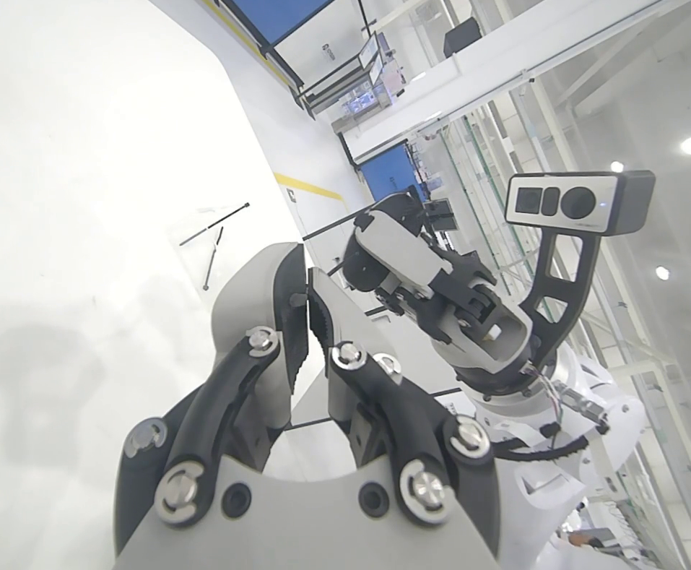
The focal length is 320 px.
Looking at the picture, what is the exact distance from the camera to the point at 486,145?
3919 mm

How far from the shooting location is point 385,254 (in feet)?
0.55

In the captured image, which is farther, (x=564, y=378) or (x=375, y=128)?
(x=375, y=128)

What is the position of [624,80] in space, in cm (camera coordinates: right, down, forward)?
(244.7, -187.0, 310.5)

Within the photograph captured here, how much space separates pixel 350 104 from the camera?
2.94 m

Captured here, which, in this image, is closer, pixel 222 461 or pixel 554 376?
pixel 222 461

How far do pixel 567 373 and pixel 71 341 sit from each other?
0.32 m

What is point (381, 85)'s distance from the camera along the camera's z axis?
2.77 meters

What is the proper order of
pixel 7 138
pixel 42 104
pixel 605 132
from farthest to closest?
pixel 605 132 > pixel 42 104 > pixel 7 138

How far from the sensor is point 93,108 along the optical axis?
0.24 m

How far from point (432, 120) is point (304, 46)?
4.215 feet

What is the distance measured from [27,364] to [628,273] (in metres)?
4.92

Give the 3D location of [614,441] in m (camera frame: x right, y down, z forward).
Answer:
(0.158, 0.091, 0.234)

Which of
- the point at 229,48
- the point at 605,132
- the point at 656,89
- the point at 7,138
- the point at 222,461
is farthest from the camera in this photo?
the point at 605,132

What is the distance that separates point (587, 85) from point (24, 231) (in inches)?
176.90

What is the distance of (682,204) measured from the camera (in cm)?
322.9

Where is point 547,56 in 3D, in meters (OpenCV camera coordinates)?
(1.476, -1.734, 2.487)

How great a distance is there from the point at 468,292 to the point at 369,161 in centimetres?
339.1

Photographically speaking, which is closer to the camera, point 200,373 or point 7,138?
point 7,138

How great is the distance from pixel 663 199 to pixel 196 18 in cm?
413.2

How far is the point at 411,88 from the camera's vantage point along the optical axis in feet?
9.25

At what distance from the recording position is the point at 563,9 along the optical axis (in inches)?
93.78

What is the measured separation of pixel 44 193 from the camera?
0.609 feet
